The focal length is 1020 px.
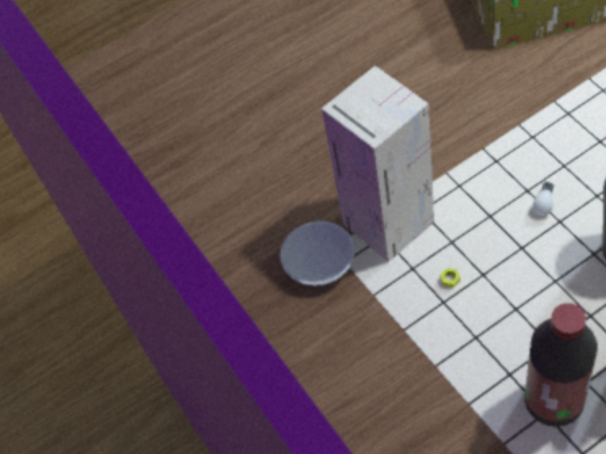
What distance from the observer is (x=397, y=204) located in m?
1.082

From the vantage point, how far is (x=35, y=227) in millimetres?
2322

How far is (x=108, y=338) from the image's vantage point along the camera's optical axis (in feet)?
7.001

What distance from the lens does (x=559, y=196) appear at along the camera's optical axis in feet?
3.828

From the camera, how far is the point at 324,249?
45.95 inches

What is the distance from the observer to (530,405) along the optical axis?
1011mm

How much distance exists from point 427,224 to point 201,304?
2.364 feet

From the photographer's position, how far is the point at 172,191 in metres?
1.248

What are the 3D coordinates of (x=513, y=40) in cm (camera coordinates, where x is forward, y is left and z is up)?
(129.4, -26.5, 23.5)

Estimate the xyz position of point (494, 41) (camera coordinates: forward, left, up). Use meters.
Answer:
(1.289, -0.239, 0.231)

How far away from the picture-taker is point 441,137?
4.059ft

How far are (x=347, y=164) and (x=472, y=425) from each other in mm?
297

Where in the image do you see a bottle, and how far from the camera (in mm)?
(561,366), 911 mm
